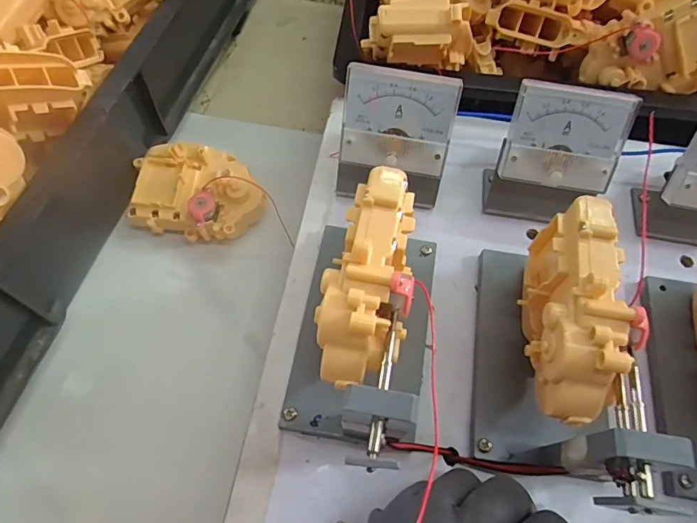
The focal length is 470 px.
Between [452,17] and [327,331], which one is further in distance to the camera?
[452,17]

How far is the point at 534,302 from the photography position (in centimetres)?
23.7

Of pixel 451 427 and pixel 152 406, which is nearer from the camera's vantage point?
pixel 451 427

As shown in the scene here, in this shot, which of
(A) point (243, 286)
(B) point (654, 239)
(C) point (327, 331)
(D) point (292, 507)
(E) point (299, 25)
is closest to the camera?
(C) point (327, 331)

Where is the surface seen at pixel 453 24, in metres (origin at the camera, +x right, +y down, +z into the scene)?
(0.068, -0.153, 0.296)

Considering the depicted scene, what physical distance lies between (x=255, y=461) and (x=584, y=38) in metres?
0.36

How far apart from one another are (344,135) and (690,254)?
0.23 meters

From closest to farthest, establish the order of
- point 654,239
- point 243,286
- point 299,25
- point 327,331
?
1. point 327,331
2. point 654,239
3. point 243,286
4. point 299,25

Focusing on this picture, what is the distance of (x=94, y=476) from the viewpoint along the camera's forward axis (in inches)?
11.66

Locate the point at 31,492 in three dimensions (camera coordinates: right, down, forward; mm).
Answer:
(-191, 140, 293)

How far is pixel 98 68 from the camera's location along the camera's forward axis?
351 mm

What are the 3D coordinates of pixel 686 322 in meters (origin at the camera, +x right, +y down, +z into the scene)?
(0.196, 0.035, 0.261)

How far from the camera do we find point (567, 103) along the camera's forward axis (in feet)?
0.83

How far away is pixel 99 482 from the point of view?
0.29 m

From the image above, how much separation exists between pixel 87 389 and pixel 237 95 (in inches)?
11.48

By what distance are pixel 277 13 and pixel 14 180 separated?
0.34 metres

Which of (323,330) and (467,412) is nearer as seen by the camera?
(323,330)

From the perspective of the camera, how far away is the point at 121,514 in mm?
287

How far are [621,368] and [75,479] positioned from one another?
31.2cm

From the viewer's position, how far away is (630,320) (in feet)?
0.60

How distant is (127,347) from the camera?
32.9cm

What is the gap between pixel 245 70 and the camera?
472 millimetres

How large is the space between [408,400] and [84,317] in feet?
0.87
